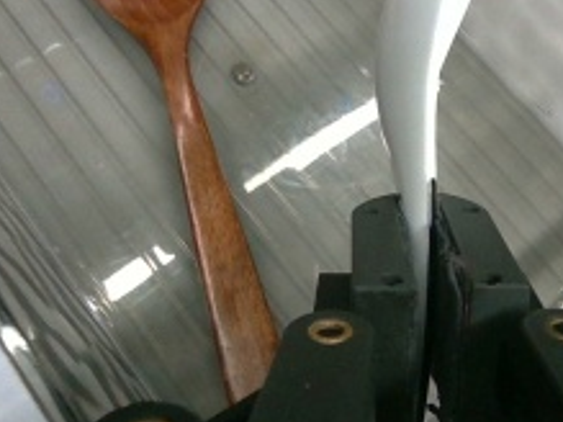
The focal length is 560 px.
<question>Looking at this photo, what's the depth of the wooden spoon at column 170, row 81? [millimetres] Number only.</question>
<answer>164</answer>
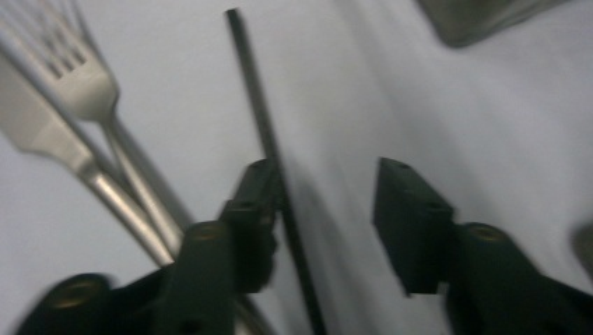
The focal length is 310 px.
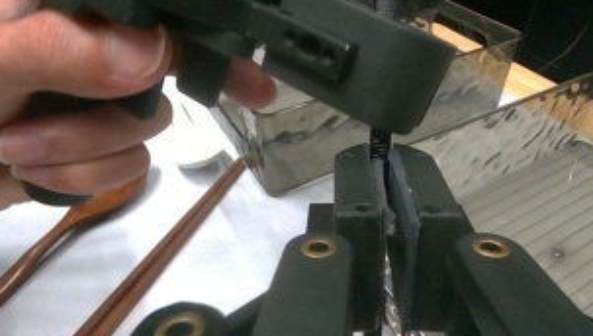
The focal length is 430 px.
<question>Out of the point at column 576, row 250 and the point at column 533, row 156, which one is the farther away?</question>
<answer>point at column 533, row 156</answer>
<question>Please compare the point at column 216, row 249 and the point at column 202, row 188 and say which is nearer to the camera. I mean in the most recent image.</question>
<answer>point at column 216, row 249</answer>
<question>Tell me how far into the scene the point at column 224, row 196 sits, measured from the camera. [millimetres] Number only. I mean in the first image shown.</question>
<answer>156</answer>
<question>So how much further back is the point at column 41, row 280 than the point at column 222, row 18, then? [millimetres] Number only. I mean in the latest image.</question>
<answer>188</answer>
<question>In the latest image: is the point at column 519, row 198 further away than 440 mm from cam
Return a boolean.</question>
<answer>false</answer>
